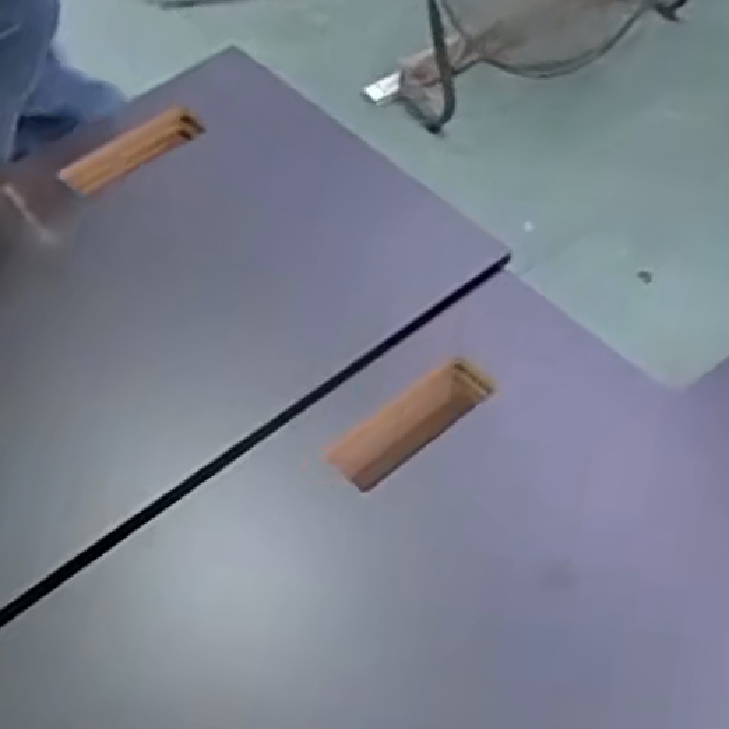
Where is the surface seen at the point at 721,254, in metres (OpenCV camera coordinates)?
(0.661, -0.201, 2.032)

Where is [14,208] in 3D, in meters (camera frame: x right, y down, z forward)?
(-0.286, -0.127, 0.932)

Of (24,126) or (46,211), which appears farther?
(24,126)

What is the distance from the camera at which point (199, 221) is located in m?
1.007

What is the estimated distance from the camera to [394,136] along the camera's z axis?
2273mm

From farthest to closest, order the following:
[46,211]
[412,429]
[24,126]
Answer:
[24,126] → [46,211] → [412,429]

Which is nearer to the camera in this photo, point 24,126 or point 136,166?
point 136,166

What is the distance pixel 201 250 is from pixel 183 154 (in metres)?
0.090

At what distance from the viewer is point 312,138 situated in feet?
3.388

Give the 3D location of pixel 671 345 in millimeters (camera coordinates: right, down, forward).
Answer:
(546, -32, 1948)

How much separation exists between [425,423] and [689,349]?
4.148 ft

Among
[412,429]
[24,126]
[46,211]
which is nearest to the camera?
[412,429]

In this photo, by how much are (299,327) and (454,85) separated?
1382 mm

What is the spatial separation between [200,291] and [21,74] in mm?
368

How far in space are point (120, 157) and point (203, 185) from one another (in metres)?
0.076

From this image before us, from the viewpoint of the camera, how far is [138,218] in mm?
990

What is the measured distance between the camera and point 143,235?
0.987 metres

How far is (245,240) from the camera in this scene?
1023mm

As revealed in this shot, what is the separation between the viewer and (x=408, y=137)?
2.265 m

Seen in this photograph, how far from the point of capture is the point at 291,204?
3.395 feet

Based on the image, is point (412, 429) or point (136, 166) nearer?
point (412, 429)

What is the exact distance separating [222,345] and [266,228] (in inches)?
4.59

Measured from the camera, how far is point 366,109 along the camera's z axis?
7.625ft
